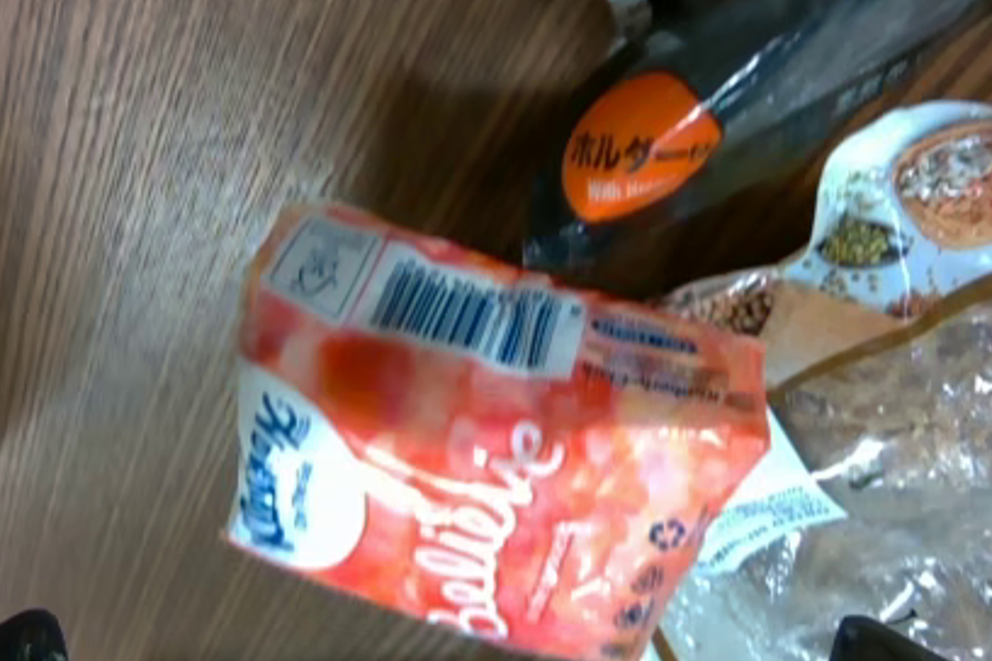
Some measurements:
Input: Hey, how wide's the packet seen at x=506, y=426?
Output: 7 centimetres
Input: The packet seen at x=506, y=426 is how far from the camera?
Output: 10 centimetres
